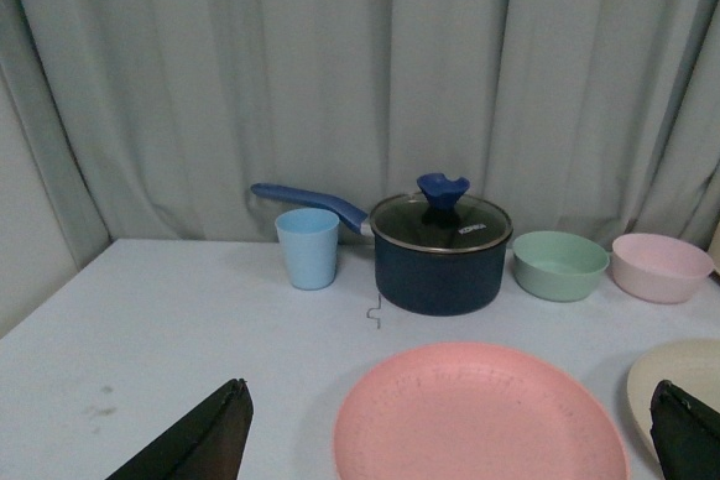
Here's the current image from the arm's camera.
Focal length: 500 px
Q1. To grab the pink plate at (481, 453), do I steer left or right?
A1. Right

Q2. wrist camera: gripper needs up or down to point at the pink plate at (481, 453)?
A2. Down

Q3. find the forward offset of the pink plate at (481, 453) from the fingertips along the tool axis
A3. 210 millimetres

